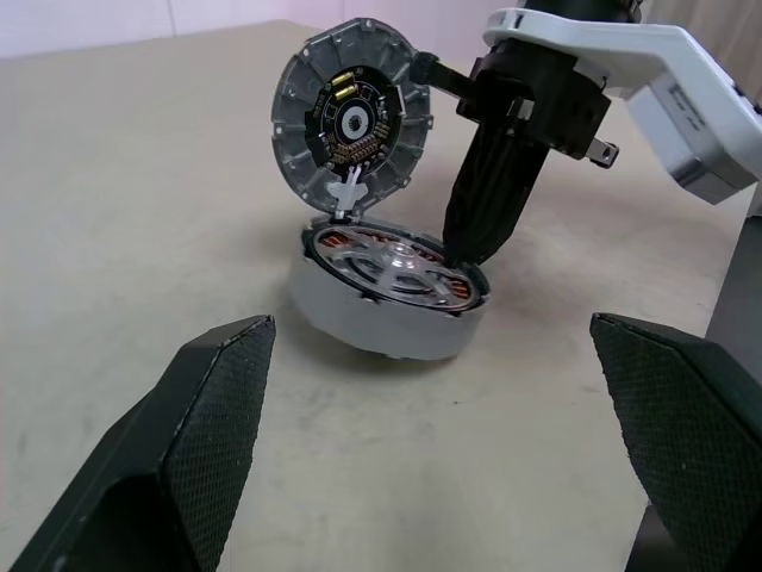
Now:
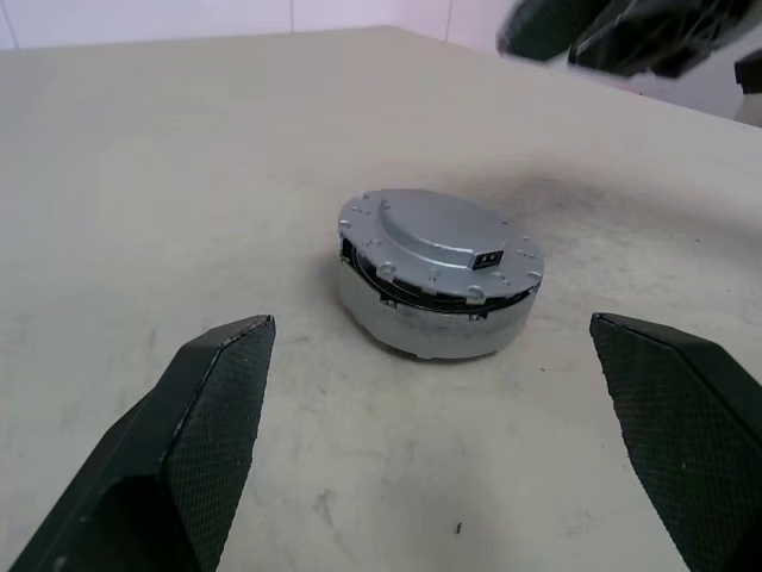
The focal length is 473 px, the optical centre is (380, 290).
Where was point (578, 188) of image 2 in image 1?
hidden
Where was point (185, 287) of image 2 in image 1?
[78, 331]
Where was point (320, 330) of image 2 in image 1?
hidden
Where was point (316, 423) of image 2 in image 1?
hidden
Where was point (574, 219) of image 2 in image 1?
hidden
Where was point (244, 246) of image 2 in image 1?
[142, 275]
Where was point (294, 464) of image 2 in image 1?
hidden
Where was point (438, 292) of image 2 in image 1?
moved
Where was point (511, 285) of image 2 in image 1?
moved
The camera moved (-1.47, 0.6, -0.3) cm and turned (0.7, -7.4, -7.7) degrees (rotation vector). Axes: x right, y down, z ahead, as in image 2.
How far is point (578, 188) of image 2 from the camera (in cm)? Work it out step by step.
In image 1: hidden, so can't triangulate
Depth ≈ 36.6 cm
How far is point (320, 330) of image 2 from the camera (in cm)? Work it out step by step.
In image 1: hidden, so can't triangulate
Depth ≈ 22.0 cm
